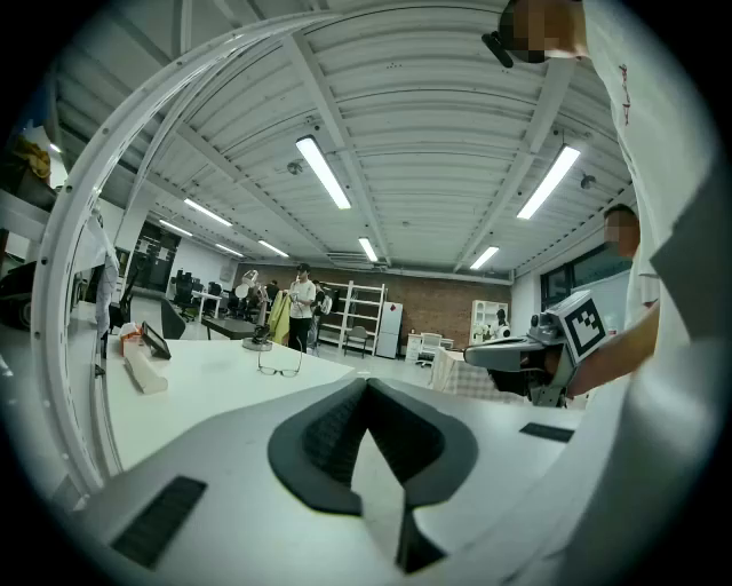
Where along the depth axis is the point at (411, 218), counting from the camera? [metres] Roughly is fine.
3.01 m
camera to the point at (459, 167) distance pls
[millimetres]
1701 mm
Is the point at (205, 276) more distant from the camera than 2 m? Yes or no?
yes
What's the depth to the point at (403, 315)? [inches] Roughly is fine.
194 in
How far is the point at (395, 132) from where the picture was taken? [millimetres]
1427 mm
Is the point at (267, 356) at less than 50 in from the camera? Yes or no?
yes
